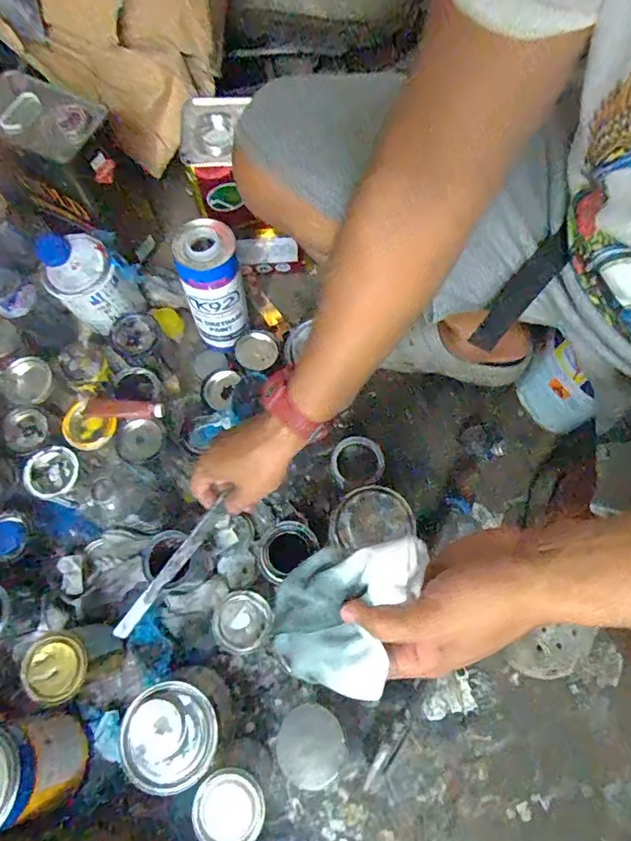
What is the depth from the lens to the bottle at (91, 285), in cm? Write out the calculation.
Edge pixels: (41, 235), (129, 314)
Actual span parallel to the image plane ≈ 17.8 cm
Span in pixels = √((129 − 41)² + (314 − 235)²) = 118 px
Focal length ≈ 500 px
Distance from the camera = focal length × actual span / span in pixels = 500 × 17.8 / 118 = 75.4 cm
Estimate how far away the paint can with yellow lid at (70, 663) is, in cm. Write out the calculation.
Edge pixels: (30, 700), (107, 626)
Actual span parallel to the image plane ≈ 13.1 cm
Span in pixels = √((107 − 30)² + (700 − 626)²) = 107 px
Distance from the camera = focal length × actual span / span in pixels = 500 × 13.1 / 107 = 61.2 cm
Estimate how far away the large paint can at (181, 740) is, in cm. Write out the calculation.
Edge pixels: (174, 679), (174, 795)
Actual span parallel to the image plane ≈ 13.8 cm
Span in pixels = 795 − 679 = 116 px
Distance from the camera = focal length × actual span / span in pixels = 500 × 13.8 / 116 = 59.5 cm
